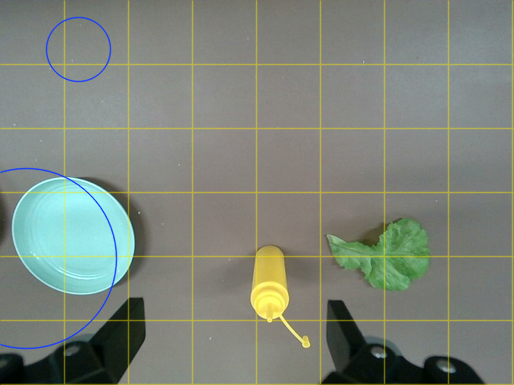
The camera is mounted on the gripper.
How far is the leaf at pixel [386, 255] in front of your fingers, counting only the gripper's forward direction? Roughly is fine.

323 mm.

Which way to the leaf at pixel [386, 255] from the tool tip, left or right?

Right.

